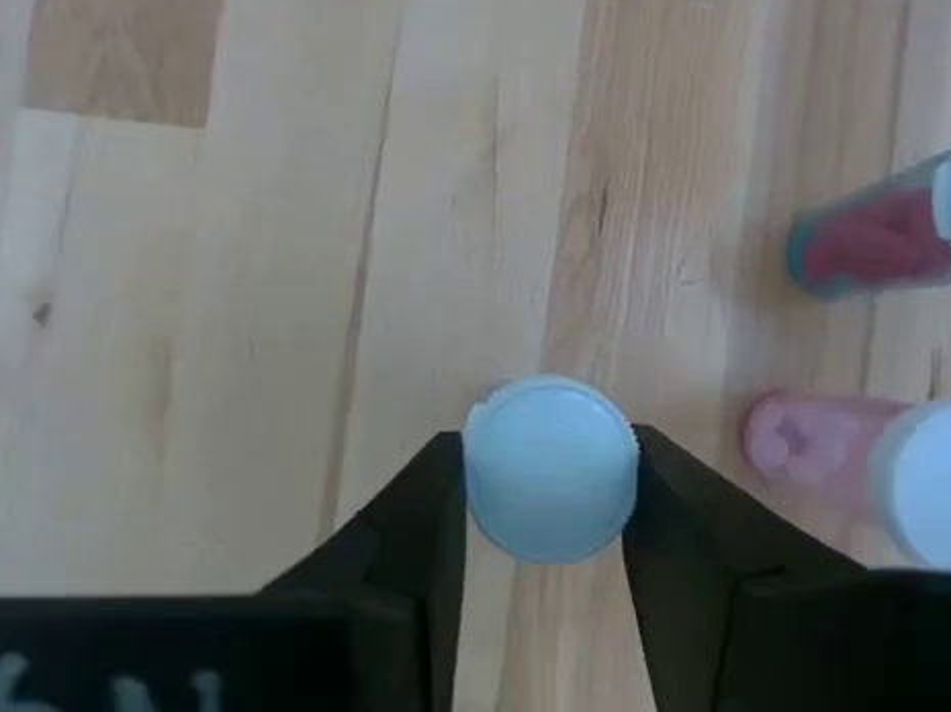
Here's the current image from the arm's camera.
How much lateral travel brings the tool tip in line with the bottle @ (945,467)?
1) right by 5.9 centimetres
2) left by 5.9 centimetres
1) right by 5.9 centimetres
